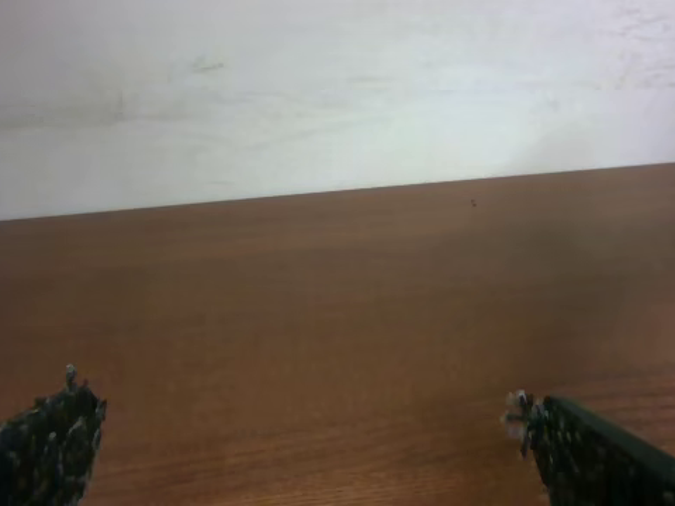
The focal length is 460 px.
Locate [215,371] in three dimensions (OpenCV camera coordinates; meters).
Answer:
(-0.091, 0.088, 0.337)

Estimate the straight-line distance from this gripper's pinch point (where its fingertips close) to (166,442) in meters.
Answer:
0.233

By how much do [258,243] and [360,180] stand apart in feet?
0.643

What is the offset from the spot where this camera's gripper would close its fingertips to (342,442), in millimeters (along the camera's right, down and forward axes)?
(6, 84, 188)

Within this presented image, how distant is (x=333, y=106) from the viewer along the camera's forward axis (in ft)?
1.897

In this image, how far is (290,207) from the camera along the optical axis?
586mm

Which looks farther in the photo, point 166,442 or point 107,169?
point 107,169

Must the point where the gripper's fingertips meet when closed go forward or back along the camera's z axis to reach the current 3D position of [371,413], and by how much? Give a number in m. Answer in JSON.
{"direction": "forward", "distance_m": 0.206}

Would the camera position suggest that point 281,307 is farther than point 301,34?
No

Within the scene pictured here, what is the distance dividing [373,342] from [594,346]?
0.550 feet

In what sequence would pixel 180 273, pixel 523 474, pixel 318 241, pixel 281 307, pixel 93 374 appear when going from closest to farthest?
pixel 523 474 < pixel 93 374 < pixel 281 307 < pixel 180 273 < pixel 318 241

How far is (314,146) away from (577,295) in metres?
0.357

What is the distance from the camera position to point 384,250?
483 mm

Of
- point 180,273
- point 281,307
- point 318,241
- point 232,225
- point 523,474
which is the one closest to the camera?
point 523,474

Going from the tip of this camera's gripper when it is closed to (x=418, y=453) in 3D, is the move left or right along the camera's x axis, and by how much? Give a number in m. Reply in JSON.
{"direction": "right", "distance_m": 0.052}

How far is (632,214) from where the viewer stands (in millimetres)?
542

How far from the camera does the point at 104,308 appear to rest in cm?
40.9

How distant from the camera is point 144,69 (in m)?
0.526

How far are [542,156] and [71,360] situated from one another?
0.625 m

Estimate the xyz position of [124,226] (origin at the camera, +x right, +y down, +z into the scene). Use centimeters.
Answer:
(-26.1, -3.2, 55.1)

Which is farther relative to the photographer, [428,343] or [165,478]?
[428,343]

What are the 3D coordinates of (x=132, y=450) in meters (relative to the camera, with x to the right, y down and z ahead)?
(-0.128, 0.123, 0.280)

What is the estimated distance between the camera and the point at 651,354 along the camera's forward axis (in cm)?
34.2

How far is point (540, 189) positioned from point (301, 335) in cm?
41.2

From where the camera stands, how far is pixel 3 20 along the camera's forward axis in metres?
0.482

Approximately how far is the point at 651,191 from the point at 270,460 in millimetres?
588

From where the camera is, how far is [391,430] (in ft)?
0.950
